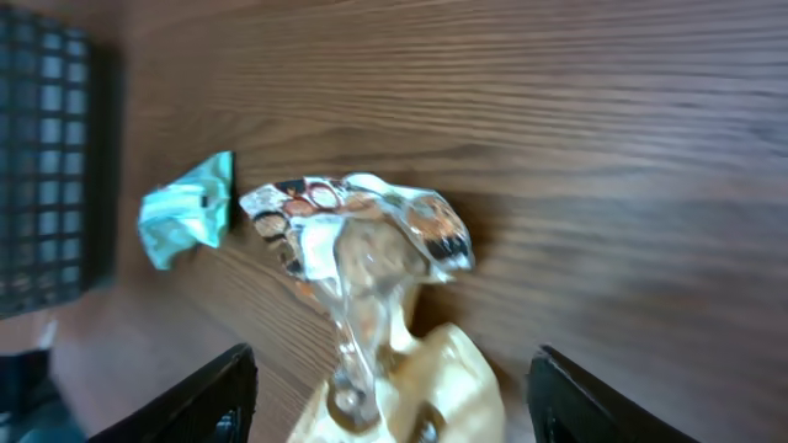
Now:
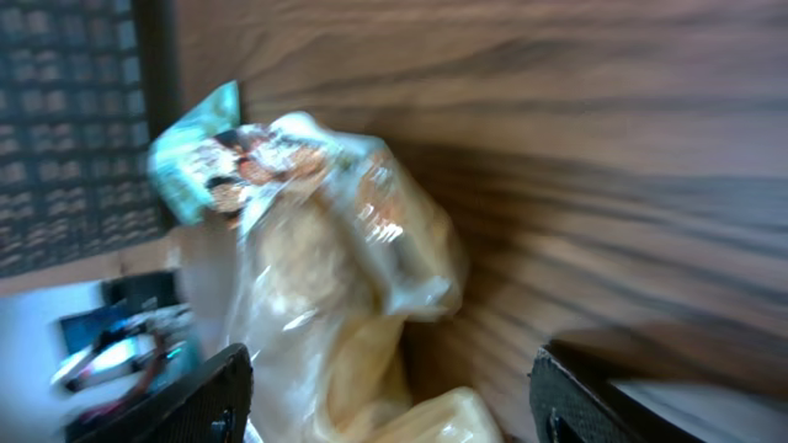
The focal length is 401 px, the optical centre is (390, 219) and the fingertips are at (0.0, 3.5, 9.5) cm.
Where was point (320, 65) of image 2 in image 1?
[334, 145]
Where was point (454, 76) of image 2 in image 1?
[436, 157]
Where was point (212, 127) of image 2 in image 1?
[214, 184]
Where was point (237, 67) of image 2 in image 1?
[229, 140]
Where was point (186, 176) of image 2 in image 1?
[174, 224]
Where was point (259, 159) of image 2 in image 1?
[309, 199]
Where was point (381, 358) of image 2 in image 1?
[409, 308]
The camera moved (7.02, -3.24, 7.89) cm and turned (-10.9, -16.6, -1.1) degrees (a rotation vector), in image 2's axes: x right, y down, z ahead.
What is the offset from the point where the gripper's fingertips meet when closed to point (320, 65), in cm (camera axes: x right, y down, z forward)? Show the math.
Same point in image 1: (334, 145)
Lens distortion: small
With the camera's turn undone = (334, 145) rotated by (10.9, 16.6, 1.1) degrees = (454, 61)
Disparity in x = 454 − 320 = 134 px
Pixels from centre = 454 − 390 = 64 px
Depth = (focal length × move right − pixels from centre × move ahead) ÷ disparity = (401 × 7.02 − 64 × 7.89) ÷ 134 = (2815.02 − 504.96) ÷ 134 = 2310.06 ÷ 134 = 17.2 cm
Right of the camera = (x − centre x) × depth ÷ focal length = (320 − 390) × 17.2 ÷ 401 = -3.0 cm
Down from the camera = (y − centre y) × depth ÷ focal length = (65 − 219) × 17.2 ÷ 401 = -6.6 cm
From the fingertips = (right, down, depth) − fingertips = (-3.0, -6.6, 17.2) − (0.0, 3.5, 9.5) = (-3.0, -10.1, 7.7) cm
Between the fingers? no
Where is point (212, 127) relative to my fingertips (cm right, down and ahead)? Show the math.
Same point in image 1: (214, 184)
Lens distortion: small
With the camera's turn undone = (214, 184) rotated by (10.9, 16.6, 1.1) degrees = (338, 108)
Disparity in x = 338 − 212 = 126 px
Pixels from centre = 338 − 390 = -52 px
Depth = (focal length × move right − pixels from centre × move ahead) ÷ disparity = (401 × 7.02 − (-52) × 7.89) ÷ 126 = (2815.02 − (-410.28)) ÷ 126 = 3225.3 ÷ 126 = 25.6 cm
Right of the camera = (x − centre x) × depth ÷ focal length = (212 − 390) × 25.6 ÷ 401 = -11.4 cm
Down from the camera = (y − centre y) × depth ÷ focal length = (127 − 219) × 25.6 ÷ 401 = -5.9 cm
From the fingertips = (right, down, depth) − fingertips = (-11.4, -5.9, 25.6) − (0.0, 3.5, 9.5) = (-11.4, -9.4, 16.1) cm
Between the fingers? no
